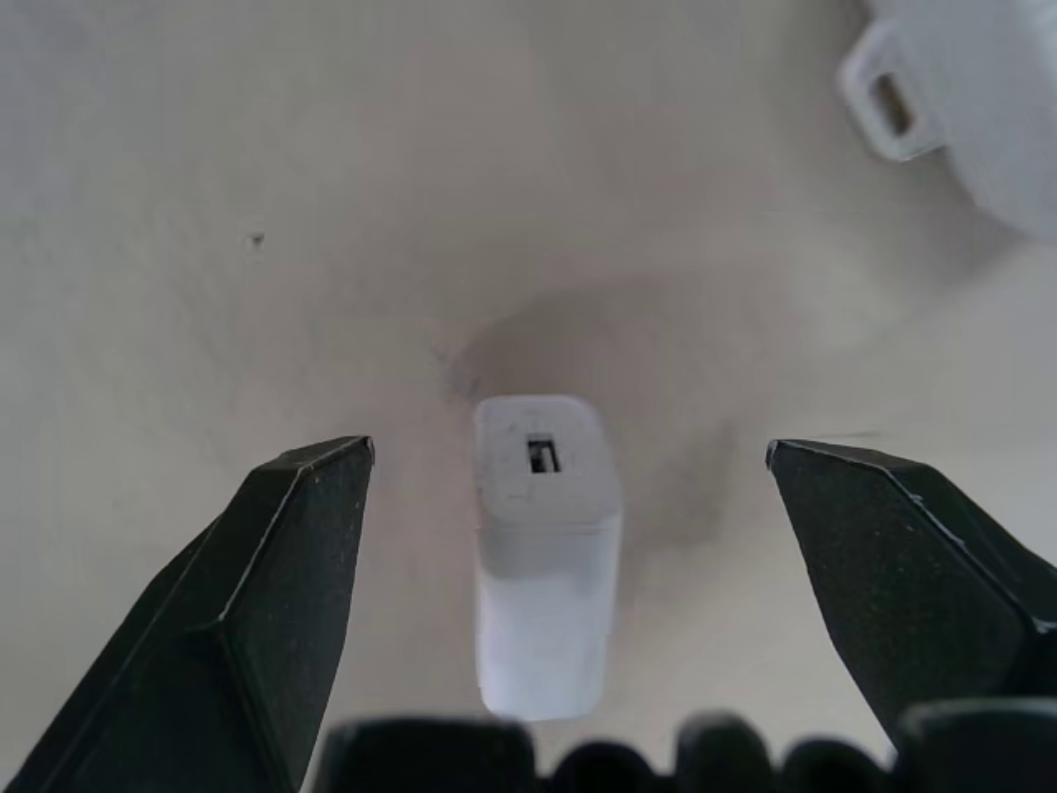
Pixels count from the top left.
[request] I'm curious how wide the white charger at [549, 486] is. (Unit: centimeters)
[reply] The true width of the white charger at [549, 486] is 2.0 cm.
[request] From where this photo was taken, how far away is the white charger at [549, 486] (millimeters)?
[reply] The white charger at [549, 486] appears at a camera distance of 95 mm.
